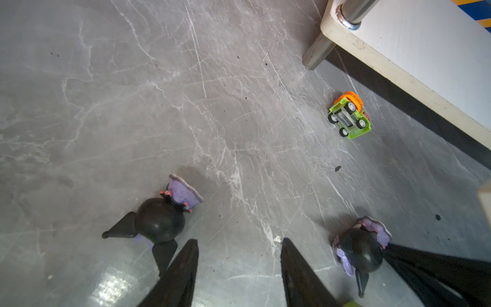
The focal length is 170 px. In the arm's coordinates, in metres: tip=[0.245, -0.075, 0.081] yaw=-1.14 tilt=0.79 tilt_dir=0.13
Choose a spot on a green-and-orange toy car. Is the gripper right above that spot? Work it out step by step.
Green-and-orange toy car: pixel (346, 114)
Spot straight below the gripper: (216, 230)
Offset right in the image ~ 0.153 m
Offset up in the image ~ 0.119 m
Image right, in the arm's axes = (cos(yaw), sin(yaw)) = (cos(-1.14), sin(-1.14)) = (0.418, -0.909)
Image up, in the arm's axes = (-sin(yaw), cos(yaw)) = (0.909, 0.418)
Move = offset right * image right + offset up * image up = 0.153 * (0.418, -0.909) + 0.119 * (0.909, 0.418) = (0.172, -0.089) m
New position = tip + move = (0.245, -0.075) + (0.172, -0.089) = (0.417, -0.164) m
Distance to move = sqrt(0.172**2 + (-0.089)**2) = 0.194 m
Lined up (within 0.02 m)? 0.194 >= 0.02, so no
